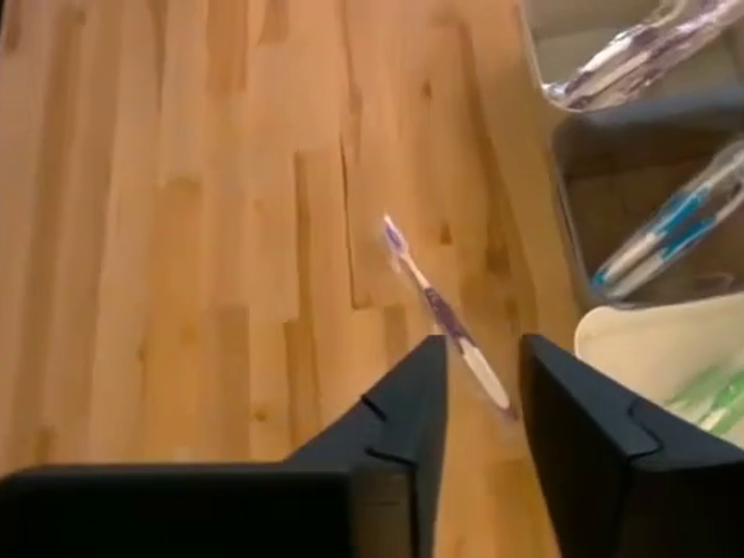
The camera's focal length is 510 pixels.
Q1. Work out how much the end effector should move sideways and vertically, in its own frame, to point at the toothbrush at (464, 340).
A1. 0.4 cm to the right, 13.0 cm down

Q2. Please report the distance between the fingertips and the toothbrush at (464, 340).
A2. 28.4 cm

